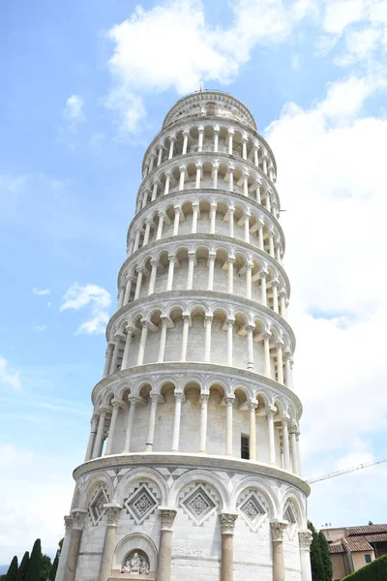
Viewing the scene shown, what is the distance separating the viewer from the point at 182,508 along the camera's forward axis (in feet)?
57.5

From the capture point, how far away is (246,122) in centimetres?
3575

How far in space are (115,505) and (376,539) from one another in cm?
4168

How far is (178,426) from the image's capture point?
63.0ft

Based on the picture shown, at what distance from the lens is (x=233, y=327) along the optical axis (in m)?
23.6

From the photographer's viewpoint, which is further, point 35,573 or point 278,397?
point 35,573

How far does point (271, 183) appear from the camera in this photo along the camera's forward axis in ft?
103

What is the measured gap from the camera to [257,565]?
17.3m

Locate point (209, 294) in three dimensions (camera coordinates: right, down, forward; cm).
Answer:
(79, 22, 2303)

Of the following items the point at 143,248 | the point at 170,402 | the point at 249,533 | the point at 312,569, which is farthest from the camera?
the point at 312,569

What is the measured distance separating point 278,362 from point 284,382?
1.39 meters

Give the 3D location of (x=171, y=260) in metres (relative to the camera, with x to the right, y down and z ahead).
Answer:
(-1.17, -1.59, 24.91)

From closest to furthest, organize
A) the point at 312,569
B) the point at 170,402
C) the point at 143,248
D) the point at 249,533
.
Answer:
1. the point at 249,533
2. the point at 170,402
3. the point at 143,248
4. the point at 312,569

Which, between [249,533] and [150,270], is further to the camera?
[150,270]

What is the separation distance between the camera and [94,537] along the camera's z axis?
60.0 feet

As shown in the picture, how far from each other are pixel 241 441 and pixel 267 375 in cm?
332

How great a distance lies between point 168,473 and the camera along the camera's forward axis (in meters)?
18.0

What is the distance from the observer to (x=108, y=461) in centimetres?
1917

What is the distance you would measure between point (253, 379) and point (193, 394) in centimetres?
282

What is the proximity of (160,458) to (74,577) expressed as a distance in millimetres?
5582

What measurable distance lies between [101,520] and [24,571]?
94.5 ft

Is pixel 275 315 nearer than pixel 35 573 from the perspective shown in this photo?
Yes

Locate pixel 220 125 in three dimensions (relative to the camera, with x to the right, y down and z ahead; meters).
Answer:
(1.79, -11.13, 31.22)
